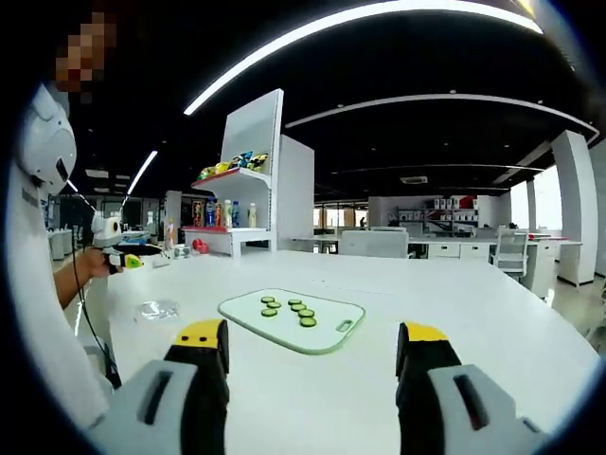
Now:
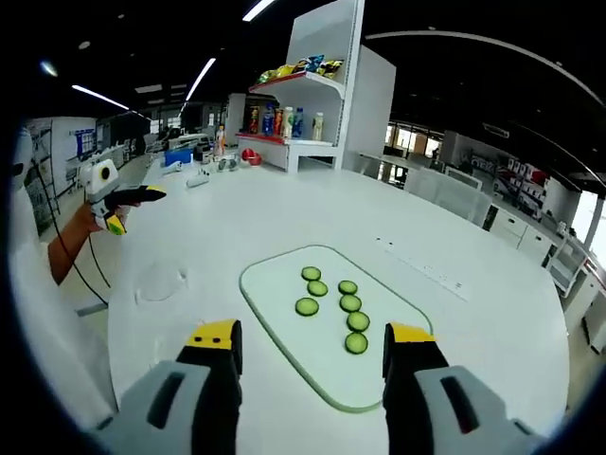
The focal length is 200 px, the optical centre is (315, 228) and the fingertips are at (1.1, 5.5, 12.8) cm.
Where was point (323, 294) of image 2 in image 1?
[278, 306]
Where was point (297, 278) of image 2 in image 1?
[259, 302]
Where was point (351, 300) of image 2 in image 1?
[299, 306]
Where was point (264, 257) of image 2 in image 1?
[233, 296]
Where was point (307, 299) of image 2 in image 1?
[268, 309]
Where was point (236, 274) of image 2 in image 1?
[214, 306]
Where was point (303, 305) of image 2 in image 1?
[266, 312]
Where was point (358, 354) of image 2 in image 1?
[311, 326]
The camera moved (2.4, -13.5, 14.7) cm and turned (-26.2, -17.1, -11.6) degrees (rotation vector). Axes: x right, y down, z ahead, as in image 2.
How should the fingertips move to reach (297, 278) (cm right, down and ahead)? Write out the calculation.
Same point in image 1: (259, 302)
Lens distortion: too large to triangulate
Depth by eye ≈ 32.1 cm
Right of the camera ≈ -2.9 cm
Down from the camera ≈ 8.2 cm
From the fingertips = (right, down, depth) - fingertips = (-2.9, 8.2, 32.1) - (1.1, 5.5, 12.8) = (-4.0, 2.7, 19.3) cm
If I closed now, would that point be between the fingertips? no
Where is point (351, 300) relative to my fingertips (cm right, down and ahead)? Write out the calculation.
Same point in image 1: (299, 306)
Lens distortion: small
With the camera's turn undone = (299, 306) rotated by (26.2, 17.1, 11.6) degrees = (354, 213)
Disparity in y = 213 - 300 = -87 px
Pixels from centre = 213 - 228 = -15 px
Depth = (focal length * move down - pixels from centre * move ahead) / disparity = (200 * (-13.5) - (-15) * 14.7) / (-87) = (-2700 - (-220.5)) / (-87) = -2479.5 / (-87) = 28.5 cm
Right of the camera ≈ 5.5 cm
Down from the camera ≈ 11.0 cm
From the fingertips = (right, down, depth) - fingertips = (5.5, 11.0, 28.5) - (1.1, 5.5, 12.8) = (4.4, 5.5, 15.7) cm
If I closed now, would that point be between the fingertips? no
